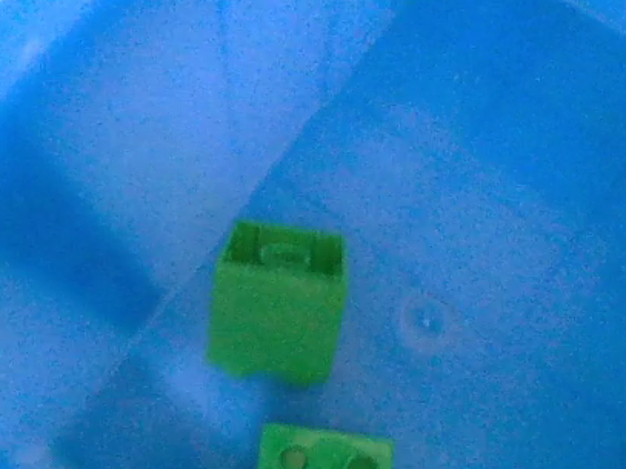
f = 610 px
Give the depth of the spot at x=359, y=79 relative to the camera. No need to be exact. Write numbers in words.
Nineteen centimetres

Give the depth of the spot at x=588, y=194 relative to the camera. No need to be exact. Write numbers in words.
Nineteen centimetres

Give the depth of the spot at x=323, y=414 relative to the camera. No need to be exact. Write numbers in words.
Sixteen centimetres

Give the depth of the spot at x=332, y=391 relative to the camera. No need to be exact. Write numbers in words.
Seventeen centimetres

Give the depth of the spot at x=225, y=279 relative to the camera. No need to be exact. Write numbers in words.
Fourteen centimetres

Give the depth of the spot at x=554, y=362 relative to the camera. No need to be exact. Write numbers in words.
Seventeen centimetres

